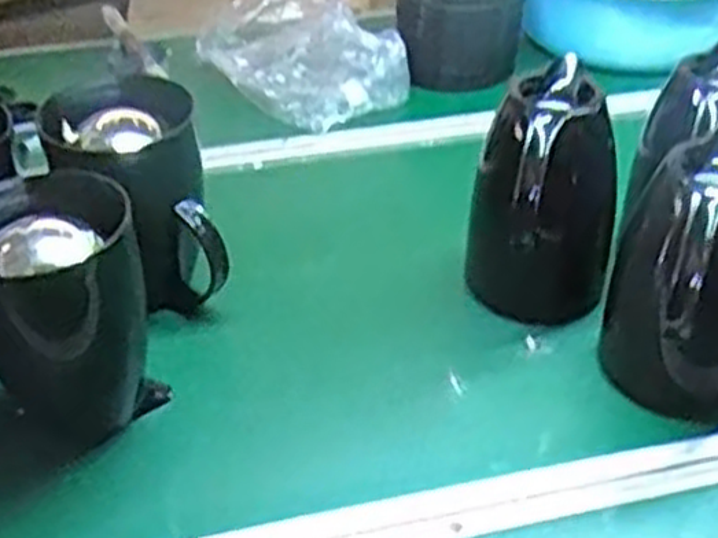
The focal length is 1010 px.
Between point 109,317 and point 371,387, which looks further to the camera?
point 371,387

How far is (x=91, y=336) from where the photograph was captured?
768 millimetres

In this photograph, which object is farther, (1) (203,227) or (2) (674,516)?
(1) (203,227)

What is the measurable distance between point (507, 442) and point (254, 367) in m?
0.23

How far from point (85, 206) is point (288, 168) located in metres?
0.43

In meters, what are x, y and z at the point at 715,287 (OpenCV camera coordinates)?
(0.274, 0.014, 0.770)

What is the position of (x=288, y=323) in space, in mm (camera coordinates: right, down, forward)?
(-63, 49, 913)

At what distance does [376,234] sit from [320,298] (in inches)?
4.44

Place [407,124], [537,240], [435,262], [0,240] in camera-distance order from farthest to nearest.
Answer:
[407,124], [435,262], [537,240], [0,240]

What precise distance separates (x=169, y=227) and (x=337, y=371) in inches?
7.57

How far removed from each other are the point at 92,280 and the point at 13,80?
23.50 inches

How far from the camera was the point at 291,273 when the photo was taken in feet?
3.13

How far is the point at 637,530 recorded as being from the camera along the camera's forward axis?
2.352 ft

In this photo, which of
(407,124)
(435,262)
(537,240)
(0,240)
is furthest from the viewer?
(407,124)

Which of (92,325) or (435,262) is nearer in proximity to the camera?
(92,325)

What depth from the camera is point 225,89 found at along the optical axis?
4.115 feet

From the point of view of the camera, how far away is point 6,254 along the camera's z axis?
0.71m

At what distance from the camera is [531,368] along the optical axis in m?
0.86

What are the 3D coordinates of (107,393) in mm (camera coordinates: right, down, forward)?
(-196, 97, 790)

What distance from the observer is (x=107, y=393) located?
0.79 m

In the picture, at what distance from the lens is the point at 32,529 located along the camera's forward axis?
2.415ft

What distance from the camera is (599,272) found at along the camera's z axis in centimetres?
89.7

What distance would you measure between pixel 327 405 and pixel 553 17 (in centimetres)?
71.3
